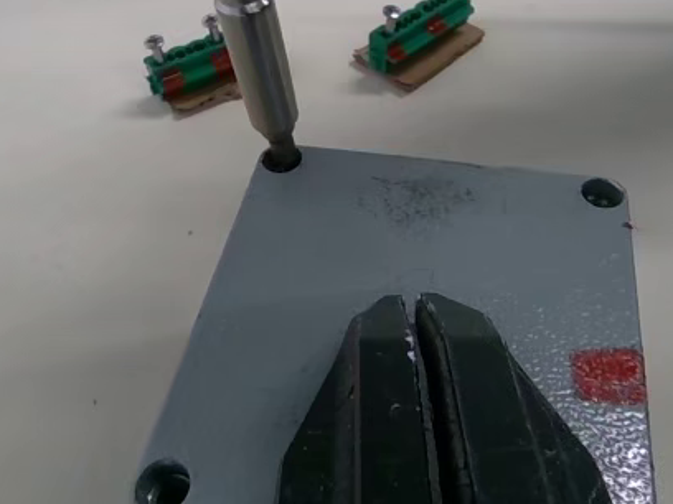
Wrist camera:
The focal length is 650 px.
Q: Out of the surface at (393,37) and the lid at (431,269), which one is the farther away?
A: the surface at (393,37)
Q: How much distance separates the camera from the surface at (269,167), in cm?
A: ~12.6 cm
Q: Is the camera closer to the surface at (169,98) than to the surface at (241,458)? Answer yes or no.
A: no
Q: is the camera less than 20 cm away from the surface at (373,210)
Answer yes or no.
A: yes
